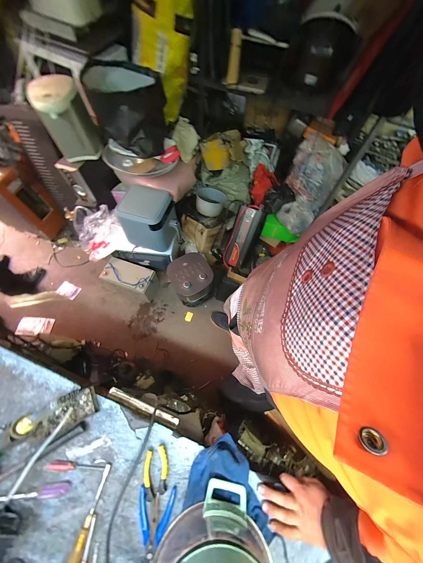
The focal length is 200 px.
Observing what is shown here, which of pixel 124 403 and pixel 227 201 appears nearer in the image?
pixel 124 403

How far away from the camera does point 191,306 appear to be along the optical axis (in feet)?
4.91

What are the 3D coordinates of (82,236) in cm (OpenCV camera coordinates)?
(-92.3, -32.3, 141.8)

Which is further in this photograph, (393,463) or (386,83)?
(386,83)

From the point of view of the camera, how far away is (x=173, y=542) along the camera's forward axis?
409mm

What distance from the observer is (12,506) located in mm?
433

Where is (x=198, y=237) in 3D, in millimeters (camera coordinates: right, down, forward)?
(-98, -329, 1484)

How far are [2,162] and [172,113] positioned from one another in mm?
1157

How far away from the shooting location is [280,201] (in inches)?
53.92

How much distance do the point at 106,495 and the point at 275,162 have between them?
2.05 metres

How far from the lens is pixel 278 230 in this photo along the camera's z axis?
1.49 m

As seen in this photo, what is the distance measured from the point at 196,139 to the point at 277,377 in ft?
5.32

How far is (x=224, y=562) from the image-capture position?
1.096ft

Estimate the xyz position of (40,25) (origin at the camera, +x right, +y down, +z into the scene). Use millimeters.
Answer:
(-995, -1489, 1147)

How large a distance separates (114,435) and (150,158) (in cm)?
130.5

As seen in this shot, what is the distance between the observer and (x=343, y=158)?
1.25 metres

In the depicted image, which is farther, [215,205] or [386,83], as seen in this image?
[215,205]

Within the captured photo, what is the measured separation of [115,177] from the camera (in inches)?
53.97

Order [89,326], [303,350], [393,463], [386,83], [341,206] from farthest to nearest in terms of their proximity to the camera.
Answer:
[89,326], [386,83], [341,206], [303,350], [393,463]

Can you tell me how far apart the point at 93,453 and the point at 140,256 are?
112.5cm

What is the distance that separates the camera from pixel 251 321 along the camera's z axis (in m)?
0.36

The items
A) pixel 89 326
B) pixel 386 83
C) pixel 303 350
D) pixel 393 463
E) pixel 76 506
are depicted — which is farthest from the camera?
pixel 89 326

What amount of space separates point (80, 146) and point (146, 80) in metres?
0.53
